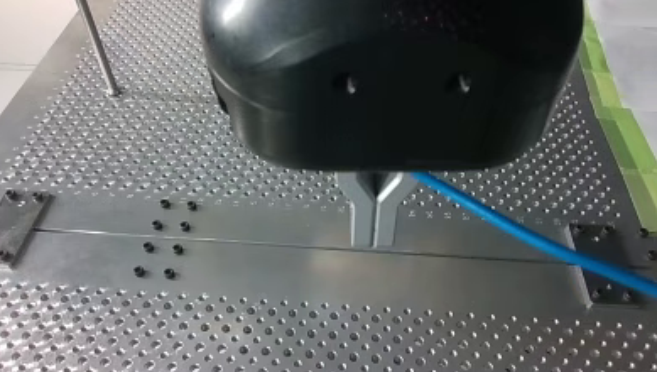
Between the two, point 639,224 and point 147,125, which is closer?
point 639,224

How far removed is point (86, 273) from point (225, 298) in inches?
5.67

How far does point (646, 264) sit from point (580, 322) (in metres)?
0.113

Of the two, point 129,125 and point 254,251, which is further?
point 129,125

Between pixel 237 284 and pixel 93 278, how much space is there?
0.468 ft

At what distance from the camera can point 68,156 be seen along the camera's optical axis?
63.0 centimetres

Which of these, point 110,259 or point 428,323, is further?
point 110,259

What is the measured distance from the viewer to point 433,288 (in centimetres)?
50.7

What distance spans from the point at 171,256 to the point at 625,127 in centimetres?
59.0

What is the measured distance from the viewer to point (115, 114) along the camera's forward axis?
68.4cm

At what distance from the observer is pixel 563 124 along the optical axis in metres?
0.679

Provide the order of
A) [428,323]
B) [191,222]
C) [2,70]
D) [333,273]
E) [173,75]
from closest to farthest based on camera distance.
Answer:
1. [428,323]
2. [333,273]
3. [191,222]
4. [173,75]
5. [2,70]

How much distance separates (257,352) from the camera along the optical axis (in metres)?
0.460

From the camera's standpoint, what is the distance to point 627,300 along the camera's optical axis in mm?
494

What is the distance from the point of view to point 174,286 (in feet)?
1.662

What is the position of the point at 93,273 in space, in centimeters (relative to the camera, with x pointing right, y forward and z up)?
(-23.5, 51.6, -8.7)

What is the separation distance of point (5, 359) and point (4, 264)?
10.5cm

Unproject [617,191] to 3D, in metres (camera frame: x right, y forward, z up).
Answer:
(0.337, 0.598, -0.007)

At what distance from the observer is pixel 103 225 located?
556mm

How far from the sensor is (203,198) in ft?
1.919

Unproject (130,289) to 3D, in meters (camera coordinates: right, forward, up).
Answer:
(-0.193, 0.503, -0.102)

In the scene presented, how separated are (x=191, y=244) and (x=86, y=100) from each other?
0.982 ft

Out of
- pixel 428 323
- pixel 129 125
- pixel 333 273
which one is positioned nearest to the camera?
pixel 428 323
